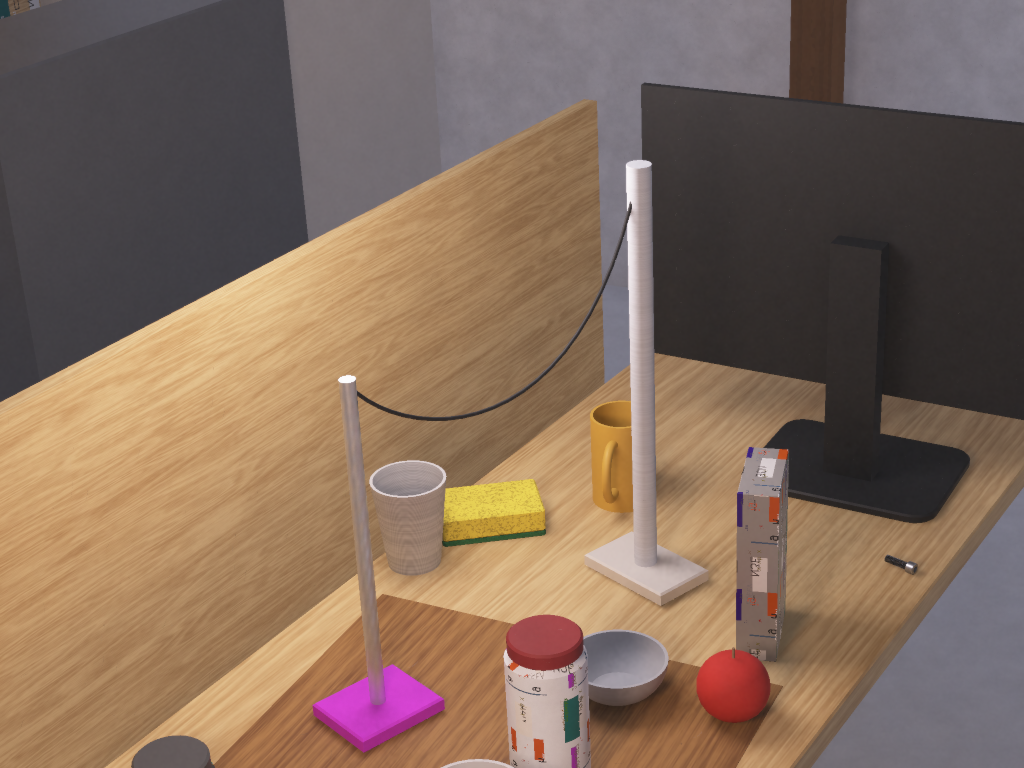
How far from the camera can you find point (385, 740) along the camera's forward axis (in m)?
1.568

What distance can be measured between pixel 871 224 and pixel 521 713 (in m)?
0.694

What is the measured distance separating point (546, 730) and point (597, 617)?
1.003 feet

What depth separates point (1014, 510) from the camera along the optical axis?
10.617 ft

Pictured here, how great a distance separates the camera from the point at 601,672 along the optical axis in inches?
64.59

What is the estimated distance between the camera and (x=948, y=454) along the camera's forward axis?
78.02 inches

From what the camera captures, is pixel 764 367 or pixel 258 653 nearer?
pixel 258 653

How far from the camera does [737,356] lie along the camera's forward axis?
1.986 m

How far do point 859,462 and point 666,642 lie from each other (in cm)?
37.1

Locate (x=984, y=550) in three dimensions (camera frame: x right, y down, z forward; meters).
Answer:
(0.831, 0.293, 3.116)

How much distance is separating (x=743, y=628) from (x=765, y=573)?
6.5 cm

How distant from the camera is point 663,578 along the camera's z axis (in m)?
1.765

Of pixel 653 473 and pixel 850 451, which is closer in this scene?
pixel 653 473

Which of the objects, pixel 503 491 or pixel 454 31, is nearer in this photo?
pixel 503 491

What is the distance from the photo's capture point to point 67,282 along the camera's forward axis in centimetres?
270.7

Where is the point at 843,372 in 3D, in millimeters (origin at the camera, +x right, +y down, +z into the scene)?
(355, -12, 1897)

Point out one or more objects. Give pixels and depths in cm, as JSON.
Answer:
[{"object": "cup", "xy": [410, 514], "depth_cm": 178.1}, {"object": "mug", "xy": [612, 456], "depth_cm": 186.5}]

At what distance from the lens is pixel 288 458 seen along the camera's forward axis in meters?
1.953
